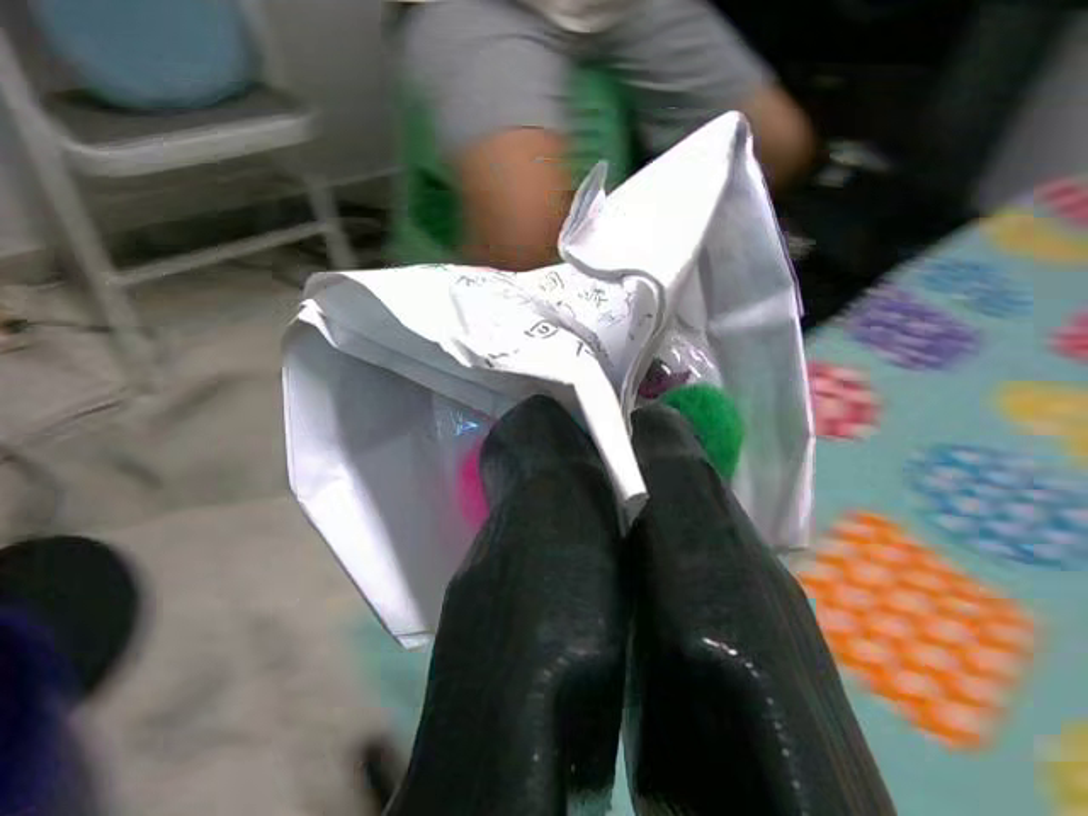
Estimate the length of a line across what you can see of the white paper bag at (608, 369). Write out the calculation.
Actual size ≈ 9.1 cm
Edge pixels: (288, 451), (798, 321)
Apparent size = √((798 - 288)² + (451 - 321)²) = 526 px
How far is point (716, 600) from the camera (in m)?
0.060
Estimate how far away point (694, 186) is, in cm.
11.3
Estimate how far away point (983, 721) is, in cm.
37.4
